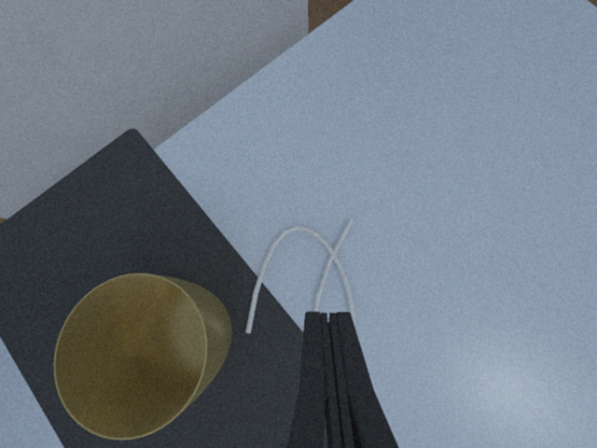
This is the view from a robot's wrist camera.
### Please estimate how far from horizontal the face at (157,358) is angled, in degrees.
0

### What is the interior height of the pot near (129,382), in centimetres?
8.7

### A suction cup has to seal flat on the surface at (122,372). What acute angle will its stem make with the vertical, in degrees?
84

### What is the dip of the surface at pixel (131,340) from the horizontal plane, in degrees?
81

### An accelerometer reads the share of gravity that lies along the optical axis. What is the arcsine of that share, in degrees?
77

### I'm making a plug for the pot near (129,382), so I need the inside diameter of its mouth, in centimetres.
10.0

